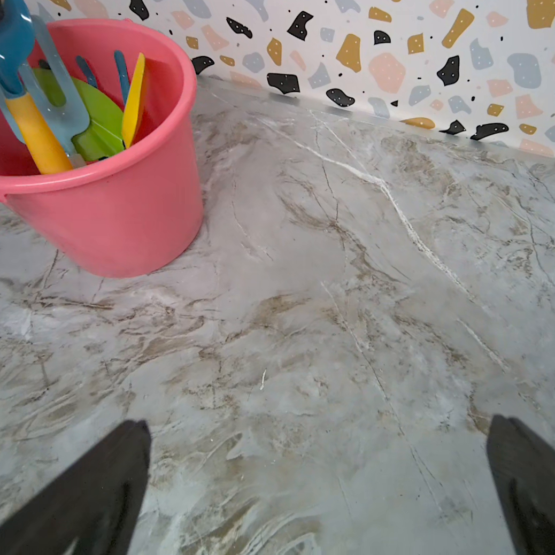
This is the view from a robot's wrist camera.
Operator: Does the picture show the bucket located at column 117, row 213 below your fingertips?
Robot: No.
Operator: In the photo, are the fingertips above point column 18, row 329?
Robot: No.
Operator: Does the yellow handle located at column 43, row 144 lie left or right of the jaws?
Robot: Left.
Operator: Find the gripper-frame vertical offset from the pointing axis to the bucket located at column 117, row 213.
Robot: 3.6 centimetres down.
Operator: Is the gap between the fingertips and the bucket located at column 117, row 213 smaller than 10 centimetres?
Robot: No.
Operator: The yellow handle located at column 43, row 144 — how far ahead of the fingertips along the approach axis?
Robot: Roughly 23.3 centimetres.
